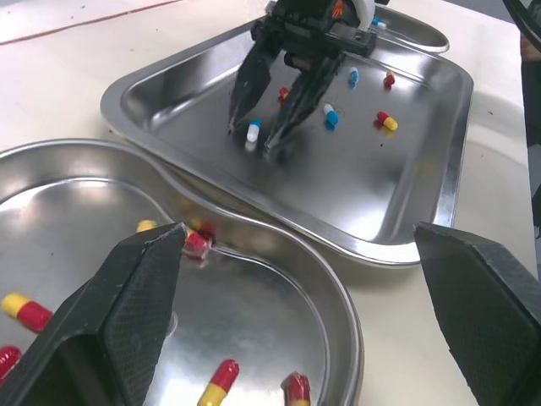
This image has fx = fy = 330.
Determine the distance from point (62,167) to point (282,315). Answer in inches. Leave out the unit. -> 4.9
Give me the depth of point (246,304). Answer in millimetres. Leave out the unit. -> 139
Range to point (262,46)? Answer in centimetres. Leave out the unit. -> 22.3
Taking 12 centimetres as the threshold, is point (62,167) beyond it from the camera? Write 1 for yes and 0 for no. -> 1
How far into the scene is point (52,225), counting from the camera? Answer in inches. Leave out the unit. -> 5.8
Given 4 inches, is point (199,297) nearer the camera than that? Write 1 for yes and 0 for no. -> 0
